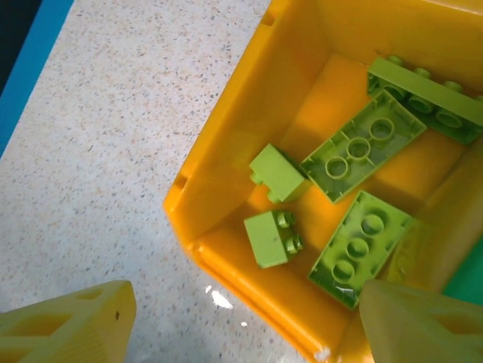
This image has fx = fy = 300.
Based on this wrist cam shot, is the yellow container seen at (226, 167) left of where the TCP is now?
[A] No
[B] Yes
[B] Yes
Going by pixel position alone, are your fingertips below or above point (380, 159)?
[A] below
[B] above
[A] below
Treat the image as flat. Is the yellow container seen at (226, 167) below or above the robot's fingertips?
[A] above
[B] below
[A] above
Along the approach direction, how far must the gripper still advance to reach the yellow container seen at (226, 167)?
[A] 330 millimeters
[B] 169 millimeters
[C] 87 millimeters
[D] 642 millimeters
[C] 87 millimeters
